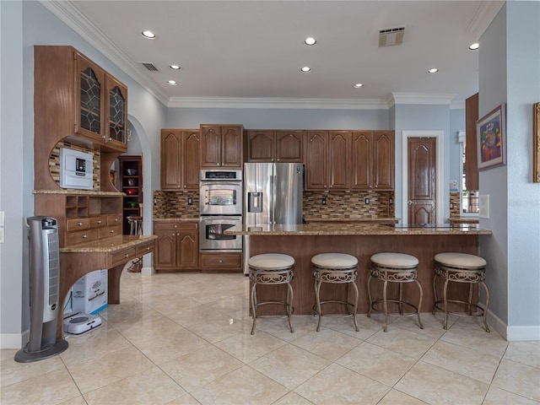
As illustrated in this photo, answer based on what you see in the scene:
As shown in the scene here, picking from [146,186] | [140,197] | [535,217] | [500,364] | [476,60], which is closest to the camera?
[500,364]

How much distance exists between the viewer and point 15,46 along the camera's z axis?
2186 mm

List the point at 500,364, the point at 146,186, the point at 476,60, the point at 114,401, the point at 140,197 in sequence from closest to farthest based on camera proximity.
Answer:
the point at 114,401 < the point at 500,364 < the point at 476,60 < the point at 146,186 < the point at 140,197

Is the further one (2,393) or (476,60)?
(476,60)

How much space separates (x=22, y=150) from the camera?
86.6 inches

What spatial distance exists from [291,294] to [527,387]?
1642 millimetres

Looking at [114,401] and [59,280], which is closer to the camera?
[114,401]

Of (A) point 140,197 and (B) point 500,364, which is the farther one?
(A) point 140,197

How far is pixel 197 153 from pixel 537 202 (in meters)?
4.34

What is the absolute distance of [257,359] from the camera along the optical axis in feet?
6.79

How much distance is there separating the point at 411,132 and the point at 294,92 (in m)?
2.12

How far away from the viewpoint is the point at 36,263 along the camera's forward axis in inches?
80.0

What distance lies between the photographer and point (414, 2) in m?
2.57

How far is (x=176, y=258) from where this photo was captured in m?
4.62

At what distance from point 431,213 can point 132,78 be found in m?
5.19

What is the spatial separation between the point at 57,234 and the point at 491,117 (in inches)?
149

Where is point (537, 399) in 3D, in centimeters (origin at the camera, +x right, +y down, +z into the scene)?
(156, 115, 165)

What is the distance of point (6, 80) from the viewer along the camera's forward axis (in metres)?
2.19

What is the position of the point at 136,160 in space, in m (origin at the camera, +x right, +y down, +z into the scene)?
(-3.80, -1.19, 7.99)

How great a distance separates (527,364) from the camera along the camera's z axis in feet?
6.57

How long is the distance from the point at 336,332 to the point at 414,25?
3157 mm

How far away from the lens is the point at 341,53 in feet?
11.4

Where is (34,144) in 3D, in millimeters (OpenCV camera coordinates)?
(-1906, -467, 2273)
